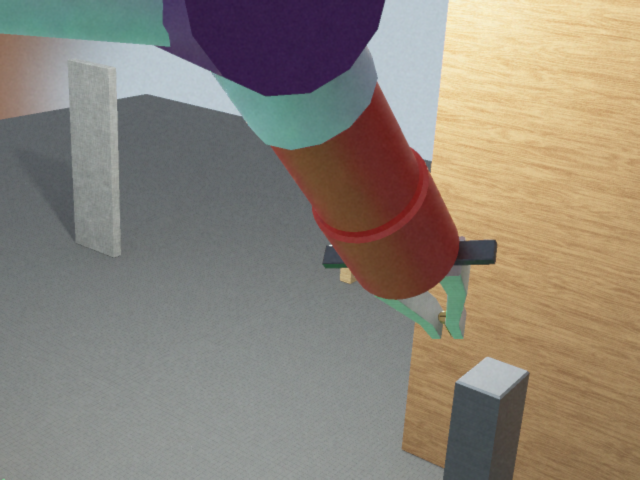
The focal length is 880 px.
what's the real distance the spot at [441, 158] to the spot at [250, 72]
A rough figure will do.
Approximately 1870 mm.
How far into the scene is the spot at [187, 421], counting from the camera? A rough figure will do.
Approximately 2514 mm.
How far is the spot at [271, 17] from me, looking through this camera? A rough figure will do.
Approximately 286 mm.
